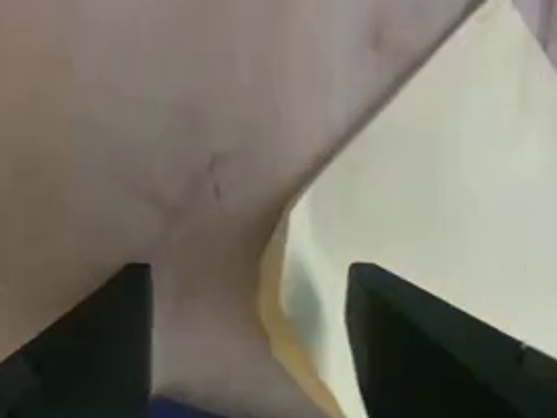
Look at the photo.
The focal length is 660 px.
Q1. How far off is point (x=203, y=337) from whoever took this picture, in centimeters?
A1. about 10.9 cm

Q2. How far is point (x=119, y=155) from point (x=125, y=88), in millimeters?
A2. about 10 mm

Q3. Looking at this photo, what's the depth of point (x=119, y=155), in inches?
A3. about 3.8 in

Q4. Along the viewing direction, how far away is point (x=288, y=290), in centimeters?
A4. about 10.7 cm

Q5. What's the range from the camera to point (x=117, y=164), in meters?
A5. about 0.097 m

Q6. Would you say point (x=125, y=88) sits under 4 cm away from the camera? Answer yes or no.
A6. no

